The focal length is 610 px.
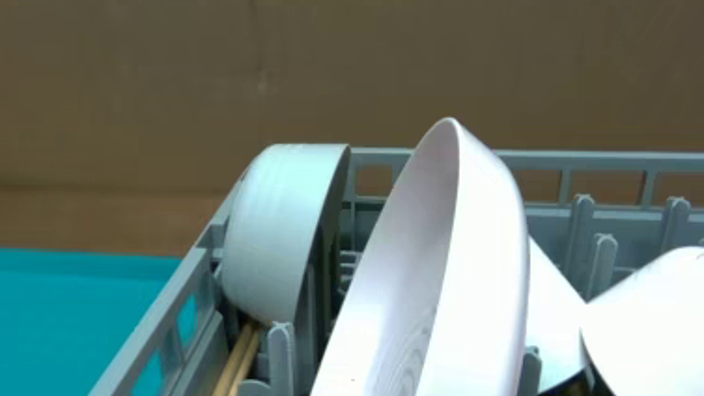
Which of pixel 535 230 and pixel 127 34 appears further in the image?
pixel 127 34

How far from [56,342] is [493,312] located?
365 mm

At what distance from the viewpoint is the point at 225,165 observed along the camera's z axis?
63.3 centimetres

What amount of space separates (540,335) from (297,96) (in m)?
0.372

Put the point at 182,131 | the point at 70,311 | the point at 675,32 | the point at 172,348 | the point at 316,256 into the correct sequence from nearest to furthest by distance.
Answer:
the point at 172,348 < the point at 316,256 < the point at 70,311 < the point at 675,32 < the point at 182,131

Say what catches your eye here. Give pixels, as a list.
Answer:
- plate (409, 374)

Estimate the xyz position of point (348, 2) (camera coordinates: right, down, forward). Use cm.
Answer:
(-0.5, -17.4, 55.5)

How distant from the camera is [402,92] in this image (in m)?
0.587

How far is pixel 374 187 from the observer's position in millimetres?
467

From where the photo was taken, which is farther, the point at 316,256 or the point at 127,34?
the point at 127,34

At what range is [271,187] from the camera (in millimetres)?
313

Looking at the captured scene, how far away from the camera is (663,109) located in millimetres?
577

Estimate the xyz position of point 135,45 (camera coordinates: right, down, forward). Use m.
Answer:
(-0.216, -0.153, 0.585)

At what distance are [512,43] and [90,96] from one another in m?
0.417

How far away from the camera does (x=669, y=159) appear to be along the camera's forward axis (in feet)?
1.384

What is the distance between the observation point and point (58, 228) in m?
0.567

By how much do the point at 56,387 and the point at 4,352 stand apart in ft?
0.206

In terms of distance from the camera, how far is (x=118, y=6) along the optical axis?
570 millimetres
